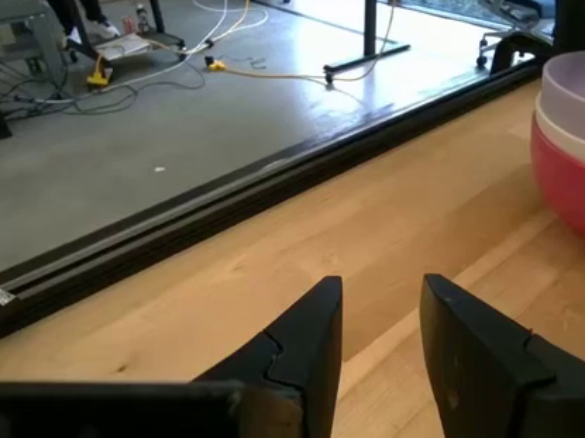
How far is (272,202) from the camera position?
376 mm

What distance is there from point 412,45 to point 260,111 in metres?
1.517

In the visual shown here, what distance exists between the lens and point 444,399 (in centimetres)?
8.5

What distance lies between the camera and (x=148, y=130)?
2.421 m

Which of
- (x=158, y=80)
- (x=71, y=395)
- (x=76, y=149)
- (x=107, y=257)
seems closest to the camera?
(x=71, y=395)

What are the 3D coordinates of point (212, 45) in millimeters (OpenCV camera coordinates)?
(-587, -1292, 3466)

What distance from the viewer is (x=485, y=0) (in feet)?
10.300

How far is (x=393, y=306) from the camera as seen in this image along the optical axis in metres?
0.285

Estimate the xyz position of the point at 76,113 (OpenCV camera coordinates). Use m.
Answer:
(-1.170, -0.580, 2.624)

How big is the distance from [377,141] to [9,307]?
312mm

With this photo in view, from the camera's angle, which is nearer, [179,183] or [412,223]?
[412,223]

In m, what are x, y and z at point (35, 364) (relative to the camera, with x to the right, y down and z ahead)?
(-0.143, 0.081, 0.271)

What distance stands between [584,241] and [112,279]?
1.112 ft

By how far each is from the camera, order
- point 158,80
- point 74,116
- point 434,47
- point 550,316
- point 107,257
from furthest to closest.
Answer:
point 434,47 → point 158,80 → point 74,116 → point 107,257 → point 550,316

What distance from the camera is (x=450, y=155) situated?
42.5cm

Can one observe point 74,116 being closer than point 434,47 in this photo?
Yes

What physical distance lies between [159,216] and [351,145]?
177 mm

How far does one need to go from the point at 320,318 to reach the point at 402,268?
0.243 m

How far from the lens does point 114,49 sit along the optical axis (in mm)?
3004

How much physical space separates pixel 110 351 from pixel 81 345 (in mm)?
19

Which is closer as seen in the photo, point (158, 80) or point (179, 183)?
point (179, 183)

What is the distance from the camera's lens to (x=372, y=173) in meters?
0.407

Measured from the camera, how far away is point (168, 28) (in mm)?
3738
